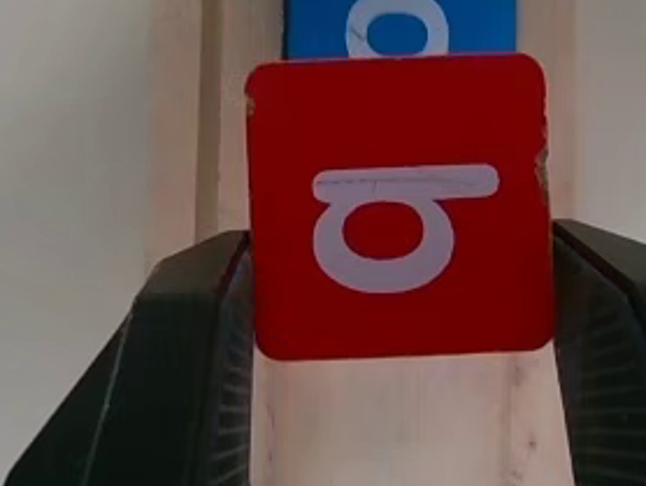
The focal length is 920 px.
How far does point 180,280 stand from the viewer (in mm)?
86

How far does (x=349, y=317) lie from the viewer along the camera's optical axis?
3.75 inches

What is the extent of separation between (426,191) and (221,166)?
0.050 metres

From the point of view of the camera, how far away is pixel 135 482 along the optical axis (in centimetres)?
6.3

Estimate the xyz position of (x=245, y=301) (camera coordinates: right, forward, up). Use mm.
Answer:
(-8, 92, -6)

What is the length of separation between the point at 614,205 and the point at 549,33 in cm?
3.0

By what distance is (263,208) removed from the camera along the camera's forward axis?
97 mm

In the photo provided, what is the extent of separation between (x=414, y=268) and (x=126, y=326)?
32mm

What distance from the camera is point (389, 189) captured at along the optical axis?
0.096 meters

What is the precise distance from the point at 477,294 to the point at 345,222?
1.6 cm

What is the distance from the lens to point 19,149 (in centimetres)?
14.4

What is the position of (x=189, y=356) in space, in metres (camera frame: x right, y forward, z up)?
(-0.010, 0.072, -0.009)

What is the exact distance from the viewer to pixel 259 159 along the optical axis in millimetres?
98

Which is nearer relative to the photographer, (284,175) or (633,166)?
(284,175)

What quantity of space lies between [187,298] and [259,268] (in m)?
0.018

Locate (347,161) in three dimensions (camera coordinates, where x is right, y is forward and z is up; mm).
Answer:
(3, 97, 9)

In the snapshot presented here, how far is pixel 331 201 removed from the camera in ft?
0.317

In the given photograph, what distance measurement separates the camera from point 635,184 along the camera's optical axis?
147 millimetres

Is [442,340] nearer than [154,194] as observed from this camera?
Yes

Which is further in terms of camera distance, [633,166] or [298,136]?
[633,166]
